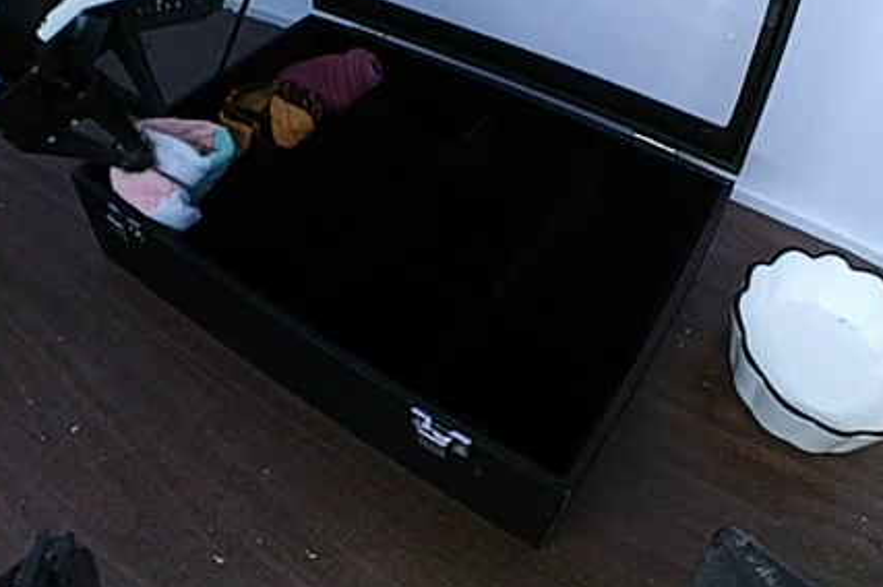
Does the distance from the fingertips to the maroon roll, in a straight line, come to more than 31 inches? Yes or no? no
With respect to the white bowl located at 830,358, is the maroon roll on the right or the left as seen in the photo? left
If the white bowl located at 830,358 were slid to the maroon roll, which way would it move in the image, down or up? up
